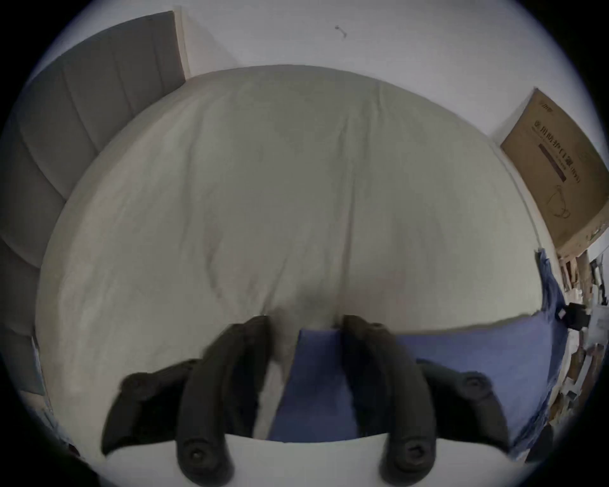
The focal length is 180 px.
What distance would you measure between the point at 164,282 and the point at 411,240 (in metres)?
0.193

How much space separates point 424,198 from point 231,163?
19.5cm

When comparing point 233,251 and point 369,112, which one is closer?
point 233,251

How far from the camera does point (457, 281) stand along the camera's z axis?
0.382 feet

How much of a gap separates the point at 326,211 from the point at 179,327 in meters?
0.135

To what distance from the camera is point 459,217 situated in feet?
0.482

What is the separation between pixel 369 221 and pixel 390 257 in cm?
3.2

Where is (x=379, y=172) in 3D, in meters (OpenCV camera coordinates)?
(0.074, -0.071, 0.160)

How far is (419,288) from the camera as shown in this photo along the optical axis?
11.4 centimetres

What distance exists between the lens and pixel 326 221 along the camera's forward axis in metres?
0.132

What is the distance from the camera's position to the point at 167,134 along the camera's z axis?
0.189 meters

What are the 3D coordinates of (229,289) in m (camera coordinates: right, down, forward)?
(-0.048, 0.029, 0.107)

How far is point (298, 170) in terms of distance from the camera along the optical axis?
0.153 m

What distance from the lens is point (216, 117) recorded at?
0.202m

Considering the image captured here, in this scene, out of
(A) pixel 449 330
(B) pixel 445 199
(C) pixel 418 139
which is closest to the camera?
(A) pixel 449 330

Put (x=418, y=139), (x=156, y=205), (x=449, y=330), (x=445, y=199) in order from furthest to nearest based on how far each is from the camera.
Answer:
(x=418, y=139) → (x=445, y=199) → (x=156, y=205) → (x=449, y=330)

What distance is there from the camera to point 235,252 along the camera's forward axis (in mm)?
118

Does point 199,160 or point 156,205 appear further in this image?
point 199,160

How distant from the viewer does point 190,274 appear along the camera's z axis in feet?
0.357

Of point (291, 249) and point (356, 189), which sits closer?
point (291, 249)

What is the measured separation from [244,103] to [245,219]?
0.768 feet

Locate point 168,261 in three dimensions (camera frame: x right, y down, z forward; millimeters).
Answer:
(-103, 13, 111)

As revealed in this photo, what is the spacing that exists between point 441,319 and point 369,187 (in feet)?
0.411
